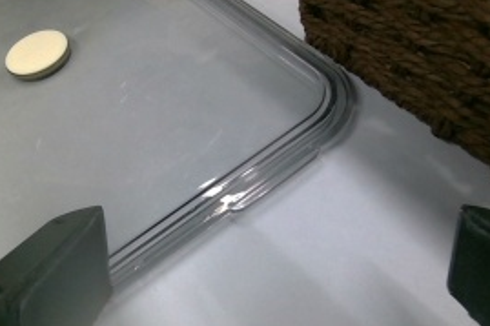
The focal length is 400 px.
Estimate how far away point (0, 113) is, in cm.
20.0
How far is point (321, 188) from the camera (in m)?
0.147
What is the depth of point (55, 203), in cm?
16.4
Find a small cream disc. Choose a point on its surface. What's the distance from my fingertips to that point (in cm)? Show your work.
Where the fingertips would meet: pixel (274, 221), depth ≈ 11.2 cm
Small cream disc: pixel (39, 55), depth ≈ 21.1 cm
Ahead = object depth − fingertip depth = 21.1 − 11.2 = 9.9 cm
Right of the fingertips ≈ -11.8 cm
Down from the fingertips ≈ -8.3 cm
Straight-line distance = √(ahead² + right² + down²) = √(9.9² + (-11.8)² + (-8.3)²) = 17.5 cm
